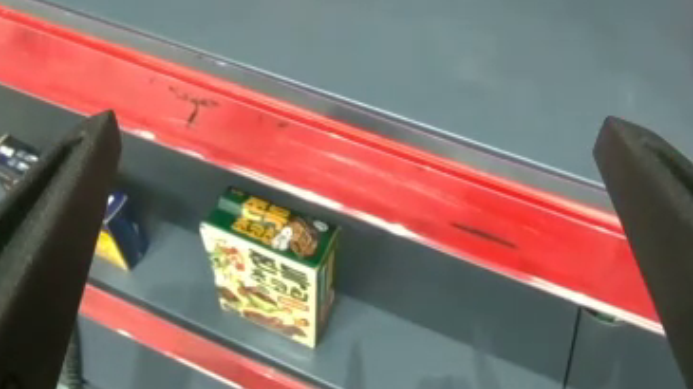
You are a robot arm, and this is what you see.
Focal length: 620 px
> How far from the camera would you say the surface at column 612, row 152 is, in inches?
4.7
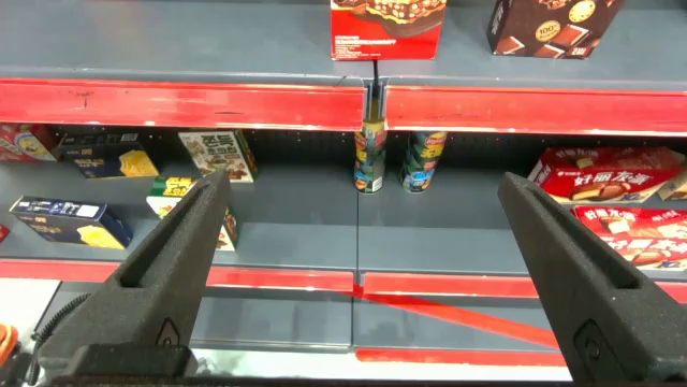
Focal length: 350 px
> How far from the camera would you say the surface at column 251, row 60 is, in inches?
13.3
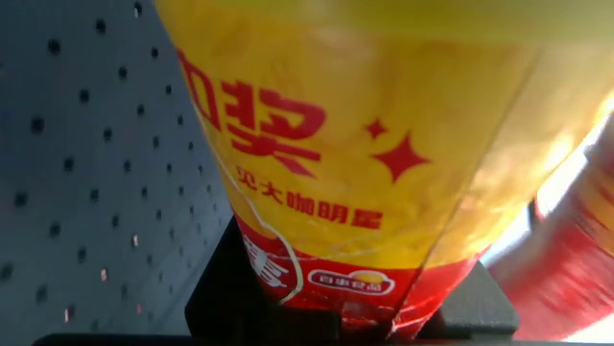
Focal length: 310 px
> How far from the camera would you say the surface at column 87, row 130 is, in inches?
6.4
